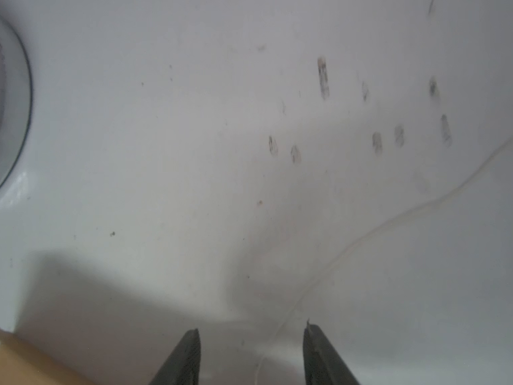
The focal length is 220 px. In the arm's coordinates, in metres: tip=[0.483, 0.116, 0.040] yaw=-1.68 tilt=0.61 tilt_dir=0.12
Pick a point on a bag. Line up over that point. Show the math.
Bag: pixel (21, 367)
Where the gripper would land: (247, 319)
Gap right in the picture ≈ -0.133 m
Gap up in the picture ≈ -0.032 m
Picture right, in the arm's axes = (cos(yaw), sin(yaw)) = (cos(-1.68), sin(-1.68)) = (-0.109, -0.994)
Picture up, in the arm's axes = (-sin(yaw), cos(yaw)) = (0.994, -0.109)
Move = gap right × picture right + gap up × picture up = -0.133 × (-0.109, -0.994) + (-0.032) × (0.994, -0.109) = (-0.017, 0.136) m
Goal = tip + move = (0.483, 0.116) + (-0.017, 0.136) = (0.466, 0.252) m
Distance to move = √((-0.017)² + 0.136²) = 0.137 m
Lined up already (within 0.02 m)? 0.137 ≥ 0.02, so no
